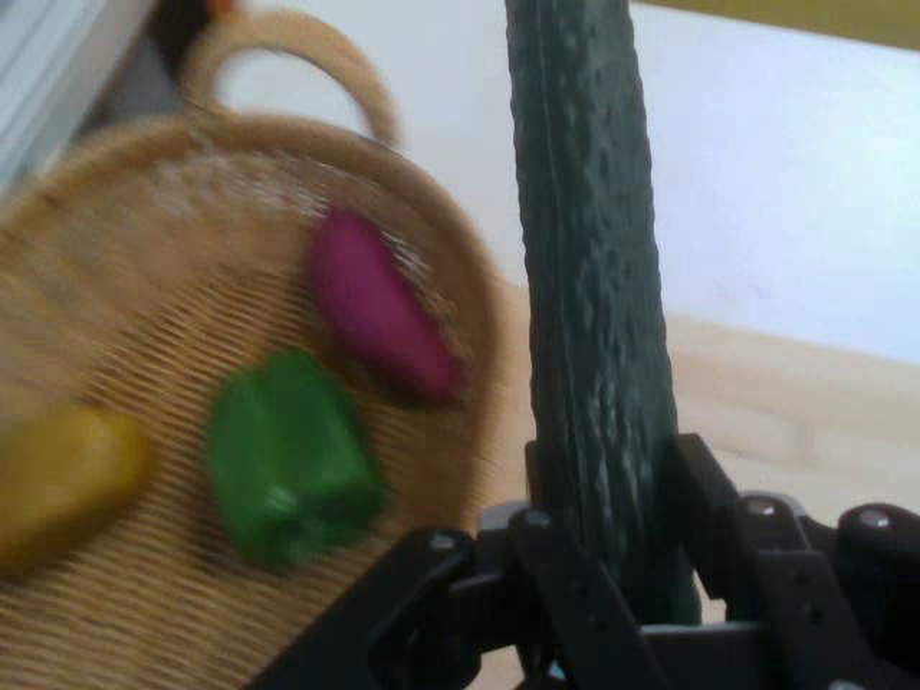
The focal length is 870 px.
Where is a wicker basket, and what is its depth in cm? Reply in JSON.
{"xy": [117, 288], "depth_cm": 45.1}
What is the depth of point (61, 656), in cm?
37.1
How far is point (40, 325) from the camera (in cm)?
43.3
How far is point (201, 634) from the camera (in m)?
0.380
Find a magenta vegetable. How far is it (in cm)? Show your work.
Position in the image: (381, 308)
Edge pixels: (337, 337), (413, 290)
Span in the image = sqrt((413 - 337)**2 + (337 - 290)**2) = 89 px
Physical span ~ 4.4 cm
Depth = focal length * physical span / span in the image = 870 * 4.4 / 89 = 43.0 cm
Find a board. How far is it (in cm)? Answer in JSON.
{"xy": [805, 404], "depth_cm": 43.7}
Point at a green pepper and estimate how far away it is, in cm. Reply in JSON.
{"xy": [289, 453], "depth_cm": 36.3}
